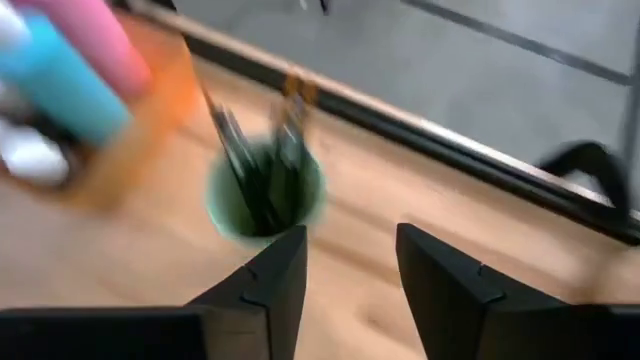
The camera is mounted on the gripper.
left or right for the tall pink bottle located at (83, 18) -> left
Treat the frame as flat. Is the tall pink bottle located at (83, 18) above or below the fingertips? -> above
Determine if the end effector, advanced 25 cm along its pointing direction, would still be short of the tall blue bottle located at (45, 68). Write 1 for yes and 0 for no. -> 0
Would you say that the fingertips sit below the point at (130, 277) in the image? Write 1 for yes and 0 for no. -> 0
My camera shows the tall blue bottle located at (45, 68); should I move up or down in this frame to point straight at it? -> up
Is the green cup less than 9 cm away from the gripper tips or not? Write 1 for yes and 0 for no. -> 0
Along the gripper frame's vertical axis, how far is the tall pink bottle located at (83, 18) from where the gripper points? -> up by 8.9 cm
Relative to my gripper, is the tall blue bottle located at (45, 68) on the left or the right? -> left
